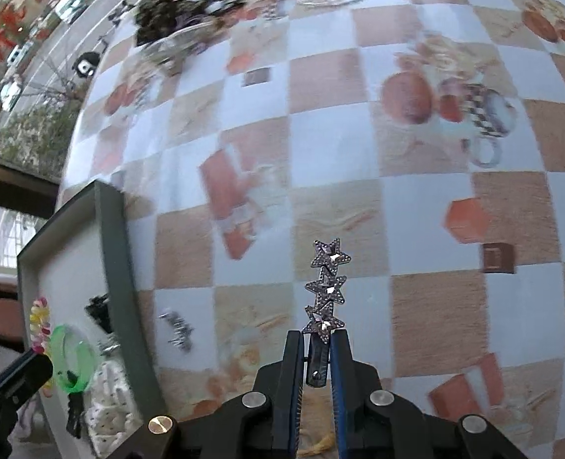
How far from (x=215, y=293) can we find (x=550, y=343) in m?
0.25

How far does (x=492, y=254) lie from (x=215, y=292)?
0.653ft

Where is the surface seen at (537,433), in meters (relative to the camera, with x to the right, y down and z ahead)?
(0.173, 0.136, 0.117)

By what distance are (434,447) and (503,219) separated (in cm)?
17.0

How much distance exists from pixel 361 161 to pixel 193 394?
220 millimetres

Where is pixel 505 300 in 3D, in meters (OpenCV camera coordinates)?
(0.142, 0.042, 0.153)

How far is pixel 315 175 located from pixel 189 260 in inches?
4.67

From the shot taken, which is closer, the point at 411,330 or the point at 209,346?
the point at 411,330

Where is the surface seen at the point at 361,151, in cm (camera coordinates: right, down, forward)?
(5.5, -5.7, 20.9)

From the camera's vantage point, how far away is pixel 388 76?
0.22 m

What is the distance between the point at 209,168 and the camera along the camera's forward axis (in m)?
0.25

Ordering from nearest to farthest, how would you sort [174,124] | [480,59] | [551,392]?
1. [551,392]
2. [480,59]
3. [174,124]

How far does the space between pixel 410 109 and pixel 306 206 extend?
10.9 cm

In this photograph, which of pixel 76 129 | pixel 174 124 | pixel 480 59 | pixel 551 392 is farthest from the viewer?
pixel 76 129

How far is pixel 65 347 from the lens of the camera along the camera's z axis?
0.27 m

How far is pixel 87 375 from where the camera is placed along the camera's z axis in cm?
23.9

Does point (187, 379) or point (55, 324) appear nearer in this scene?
point (187, 379)

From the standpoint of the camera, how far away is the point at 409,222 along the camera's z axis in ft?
0.61

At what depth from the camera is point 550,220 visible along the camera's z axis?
0.493 ft

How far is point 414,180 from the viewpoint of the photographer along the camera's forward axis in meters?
0.19

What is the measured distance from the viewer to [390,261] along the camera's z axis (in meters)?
0.18

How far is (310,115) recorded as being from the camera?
0.23m

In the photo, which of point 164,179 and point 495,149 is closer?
point 495,149
